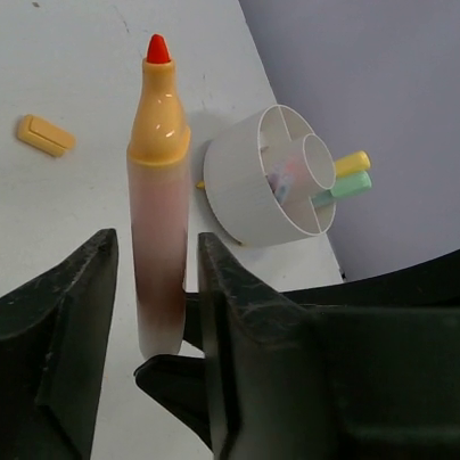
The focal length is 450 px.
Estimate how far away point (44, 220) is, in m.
0.363
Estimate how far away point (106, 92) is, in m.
0.450
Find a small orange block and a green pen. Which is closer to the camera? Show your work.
Small orange block: pixel (43, 136), depth ~ 36.5 cm
Green pen: pixel (346, 186), depth ~ 50.1 cm
Comparison: 36.5 < 50.1
Closer to the camera: small orange block
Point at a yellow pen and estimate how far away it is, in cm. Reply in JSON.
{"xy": [350, 161], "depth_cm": 51.2}
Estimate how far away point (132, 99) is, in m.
0.473
